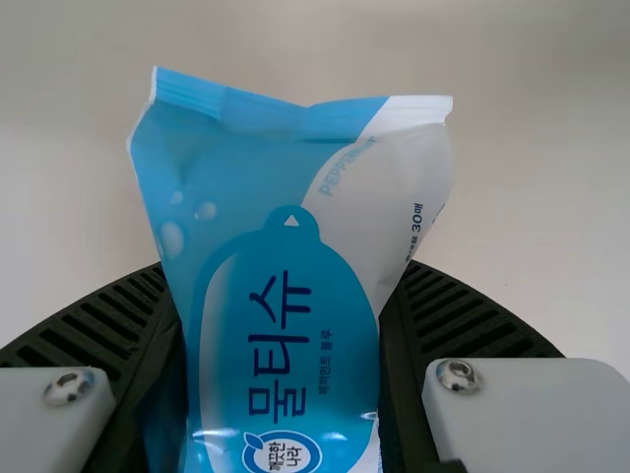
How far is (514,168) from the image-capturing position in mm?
243

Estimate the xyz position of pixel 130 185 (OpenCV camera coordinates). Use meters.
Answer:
(-0.101, -0.024, 0.209)

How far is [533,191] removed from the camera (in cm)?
24.8

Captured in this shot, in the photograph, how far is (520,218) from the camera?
249mm

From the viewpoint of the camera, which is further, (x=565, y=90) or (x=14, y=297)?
(x=565, y=90)

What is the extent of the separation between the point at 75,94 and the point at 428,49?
0.197 meters

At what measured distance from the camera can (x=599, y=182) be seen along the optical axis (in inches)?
10.03

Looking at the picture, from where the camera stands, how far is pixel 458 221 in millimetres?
242

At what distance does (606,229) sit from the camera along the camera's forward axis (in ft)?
0.854

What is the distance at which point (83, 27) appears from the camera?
0.195 meters

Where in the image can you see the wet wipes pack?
[285,346]

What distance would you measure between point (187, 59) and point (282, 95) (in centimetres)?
5.3

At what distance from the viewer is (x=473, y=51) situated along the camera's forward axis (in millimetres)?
229

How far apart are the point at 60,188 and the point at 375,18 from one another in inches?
7.76

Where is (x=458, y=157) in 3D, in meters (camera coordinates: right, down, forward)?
(0.088, -0.045, 0.237)

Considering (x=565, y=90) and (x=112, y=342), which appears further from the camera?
(x=565, y=90)

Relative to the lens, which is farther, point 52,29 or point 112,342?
point 52,29

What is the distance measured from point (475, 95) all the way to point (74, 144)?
0.231 m
